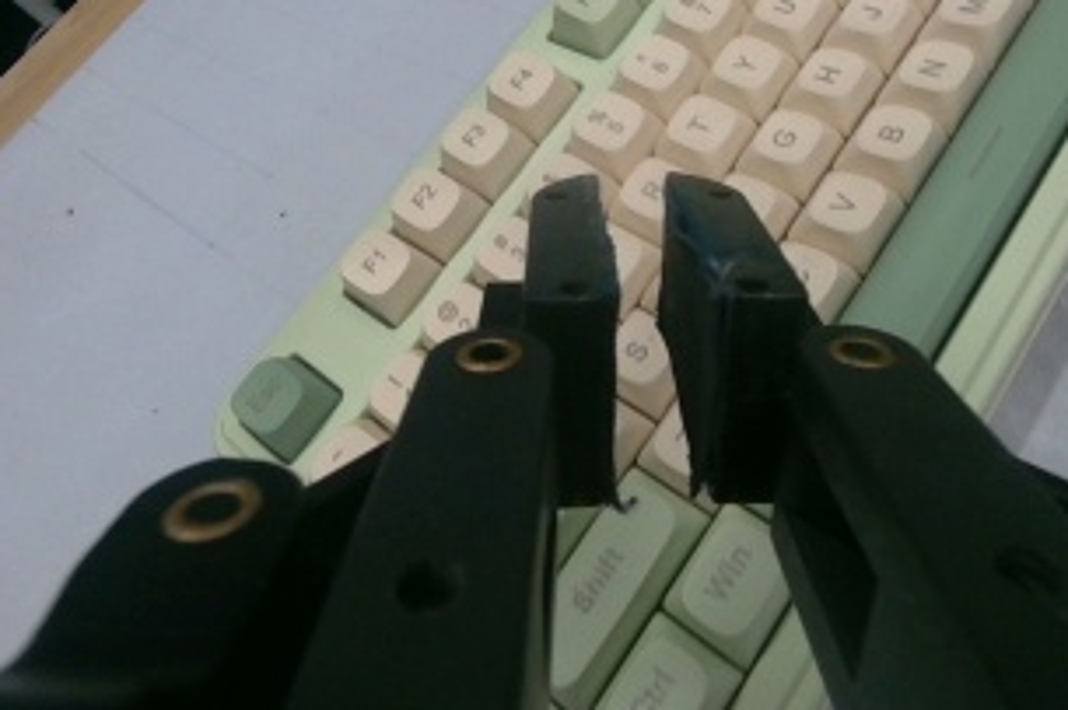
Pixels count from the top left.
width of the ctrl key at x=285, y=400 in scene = 19 mm
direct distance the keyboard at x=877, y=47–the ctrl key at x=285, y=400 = 152 mm
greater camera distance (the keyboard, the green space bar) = The keyboard
